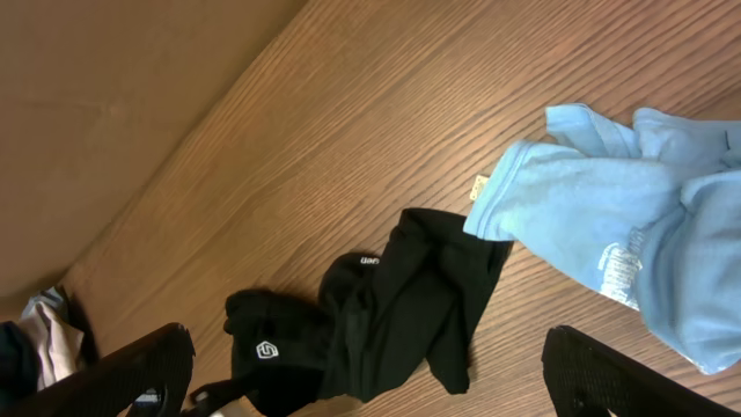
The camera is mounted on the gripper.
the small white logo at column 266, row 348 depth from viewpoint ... 44.5 cm.
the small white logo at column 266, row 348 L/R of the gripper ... Left.
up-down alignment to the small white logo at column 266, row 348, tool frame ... Down by 26.6 cm.
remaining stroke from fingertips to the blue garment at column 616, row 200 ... 20.1 cm.
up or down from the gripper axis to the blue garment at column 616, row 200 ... Down.
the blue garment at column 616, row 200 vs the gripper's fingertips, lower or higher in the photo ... Higher.
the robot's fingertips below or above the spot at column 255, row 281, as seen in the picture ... Below.
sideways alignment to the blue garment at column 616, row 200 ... Right by 19.7 cm.
